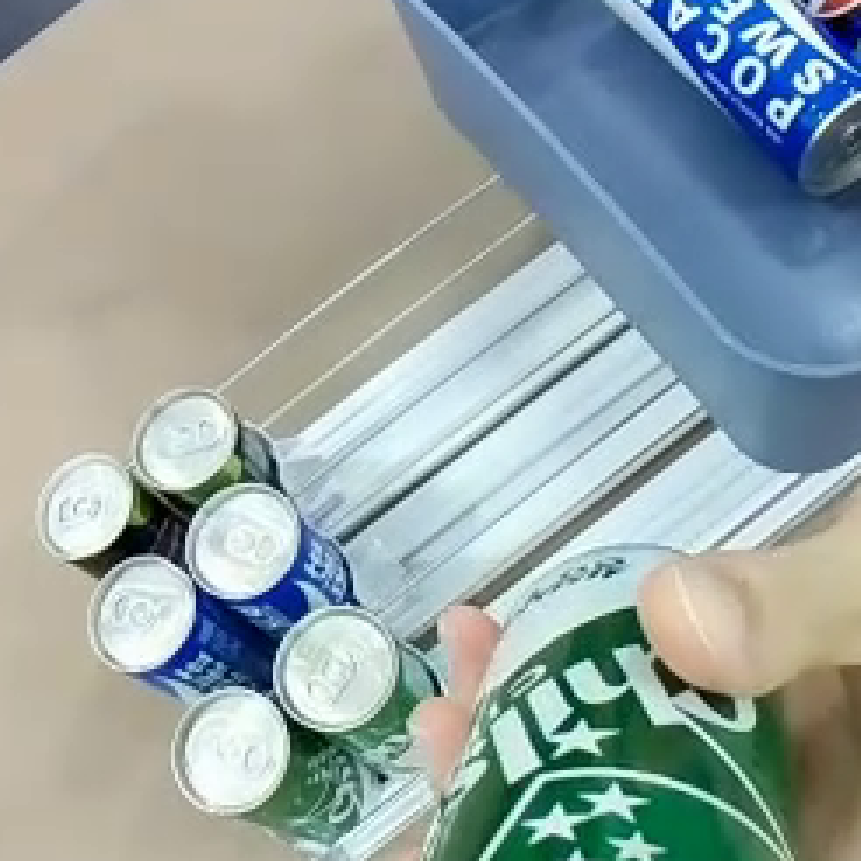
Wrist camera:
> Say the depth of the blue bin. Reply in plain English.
The camera sees the blue bin at a depth of 448 mm.
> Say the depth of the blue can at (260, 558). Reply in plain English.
The camera sees the blue can at (260, 558) at a depth of 517 mm.
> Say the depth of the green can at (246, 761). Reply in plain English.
The camera sees the green can at (246, 761) at a depth of 494 mm.
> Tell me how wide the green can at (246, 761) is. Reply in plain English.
The breadth of the green can at (246, 761) is about 41 mm.
